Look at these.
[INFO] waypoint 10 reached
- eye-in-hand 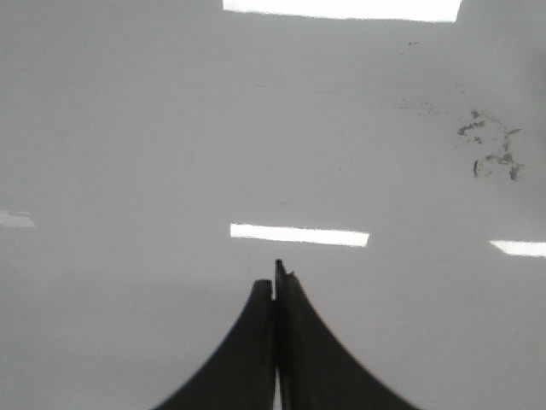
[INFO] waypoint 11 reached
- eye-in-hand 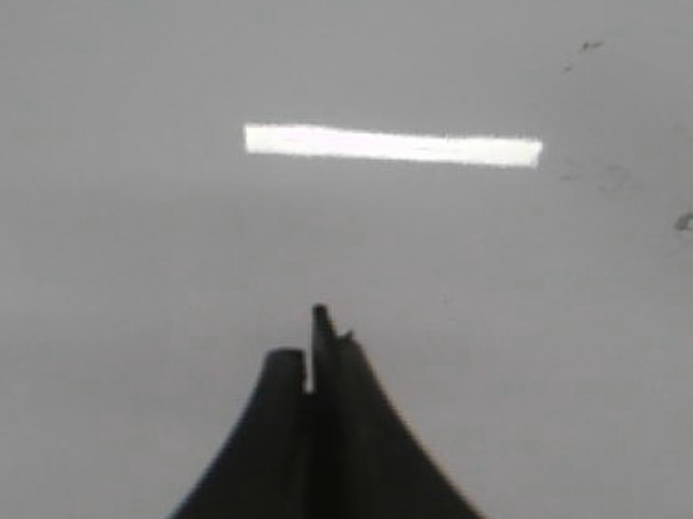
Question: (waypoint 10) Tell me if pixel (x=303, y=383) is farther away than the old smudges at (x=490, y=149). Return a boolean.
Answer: false

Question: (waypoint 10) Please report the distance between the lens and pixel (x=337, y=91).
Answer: about 0.352 m

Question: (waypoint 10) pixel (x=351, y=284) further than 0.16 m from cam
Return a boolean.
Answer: true

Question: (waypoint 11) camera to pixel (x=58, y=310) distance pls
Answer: about 0.394 m

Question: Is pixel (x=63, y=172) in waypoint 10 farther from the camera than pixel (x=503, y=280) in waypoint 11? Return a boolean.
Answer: false

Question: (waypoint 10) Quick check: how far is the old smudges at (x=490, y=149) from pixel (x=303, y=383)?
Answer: about 0.336 m

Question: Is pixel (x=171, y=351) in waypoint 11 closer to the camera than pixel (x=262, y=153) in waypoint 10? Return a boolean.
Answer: false

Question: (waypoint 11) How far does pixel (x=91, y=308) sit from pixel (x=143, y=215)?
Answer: about 0.046 m

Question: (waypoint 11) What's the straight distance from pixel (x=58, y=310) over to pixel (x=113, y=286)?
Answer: about 0.026 m

